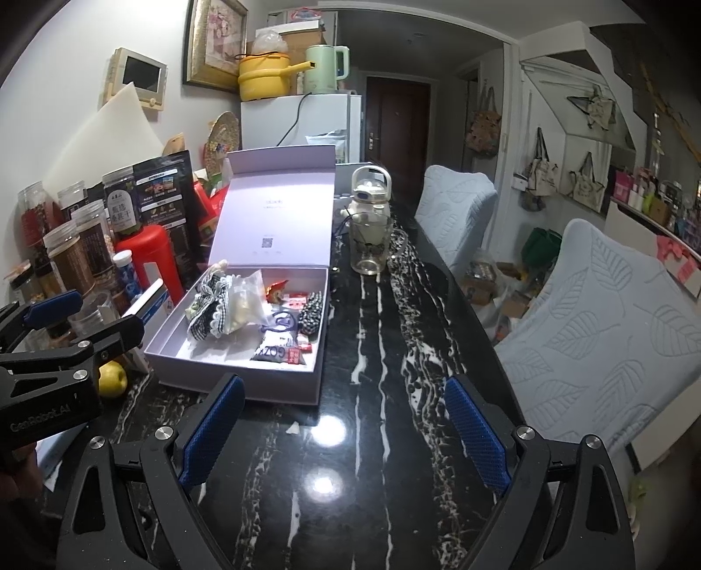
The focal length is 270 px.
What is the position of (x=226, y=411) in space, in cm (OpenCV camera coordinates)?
(-4.8, 4.5, 9.4)

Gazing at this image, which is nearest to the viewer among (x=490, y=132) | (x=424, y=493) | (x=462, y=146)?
(x=424, y=493)

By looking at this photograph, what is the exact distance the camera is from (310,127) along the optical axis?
94.2 centimetres

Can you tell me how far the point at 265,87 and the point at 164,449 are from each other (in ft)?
3.930

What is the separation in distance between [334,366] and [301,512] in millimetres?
193

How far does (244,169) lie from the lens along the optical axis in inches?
19.64

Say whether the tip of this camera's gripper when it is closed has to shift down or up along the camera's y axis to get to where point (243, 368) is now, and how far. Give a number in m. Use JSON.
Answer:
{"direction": "down", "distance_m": 0.038}

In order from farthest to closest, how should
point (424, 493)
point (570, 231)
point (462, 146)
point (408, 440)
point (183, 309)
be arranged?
point (462, 146)
point (570, 231)
point (183, 309)
point (408, 440)
point (424, 493)

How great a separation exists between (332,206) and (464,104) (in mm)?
3156

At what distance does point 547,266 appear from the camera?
1625 mm

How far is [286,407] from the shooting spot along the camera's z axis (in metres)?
0.289

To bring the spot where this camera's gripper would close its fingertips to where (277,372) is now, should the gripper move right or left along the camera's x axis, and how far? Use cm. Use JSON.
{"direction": "left", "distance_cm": 7.2}

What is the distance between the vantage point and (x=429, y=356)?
1.184 ft

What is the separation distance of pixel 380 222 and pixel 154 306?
0.490 m

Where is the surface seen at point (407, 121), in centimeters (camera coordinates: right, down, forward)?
(89.7, -255.5, 321.4)

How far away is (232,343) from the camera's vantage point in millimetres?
367

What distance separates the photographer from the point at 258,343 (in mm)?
370

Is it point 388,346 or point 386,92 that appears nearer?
point 388,346

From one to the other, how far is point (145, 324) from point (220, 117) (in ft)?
1.960

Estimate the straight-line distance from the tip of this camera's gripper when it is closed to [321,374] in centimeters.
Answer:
21.5

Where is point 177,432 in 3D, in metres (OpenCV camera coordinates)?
(-0.057, 0.045, 0.070)

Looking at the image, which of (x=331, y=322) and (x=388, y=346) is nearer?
(x=388, y=346)

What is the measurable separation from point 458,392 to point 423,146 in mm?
4149

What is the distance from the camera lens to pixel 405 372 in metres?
0.337

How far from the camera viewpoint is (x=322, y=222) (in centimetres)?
46.6

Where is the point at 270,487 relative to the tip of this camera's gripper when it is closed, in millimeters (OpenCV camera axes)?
(-73, 146, 77)

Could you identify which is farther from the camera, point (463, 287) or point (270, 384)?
point (463, 287)
